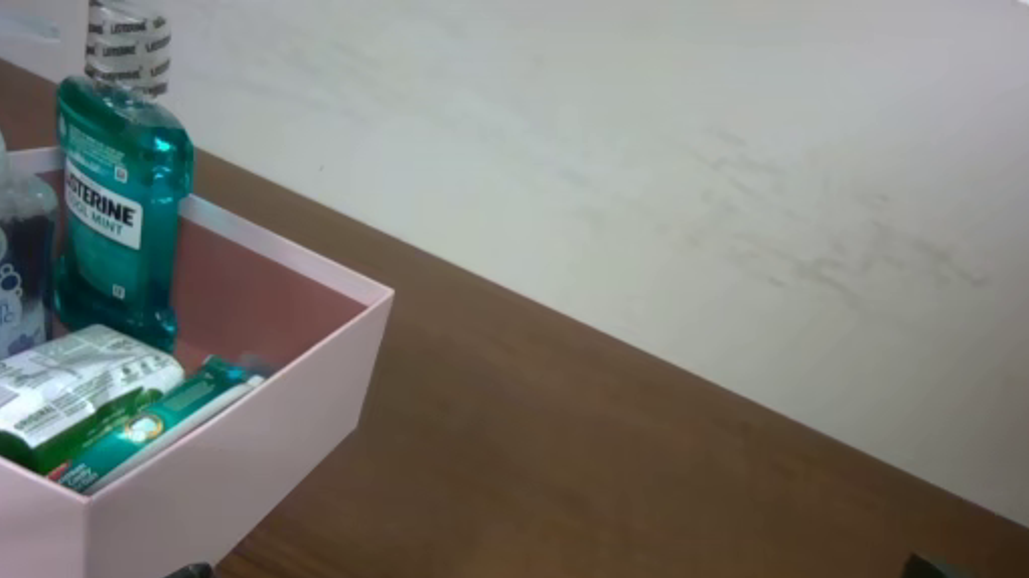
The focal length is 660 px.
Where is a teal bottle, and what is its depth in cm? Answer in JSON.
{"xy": [125, 141], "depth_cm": 29.5}
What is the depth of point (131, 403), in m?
0.30
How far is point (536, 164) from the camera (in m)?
0.59
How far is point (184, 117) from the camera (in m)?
0.65
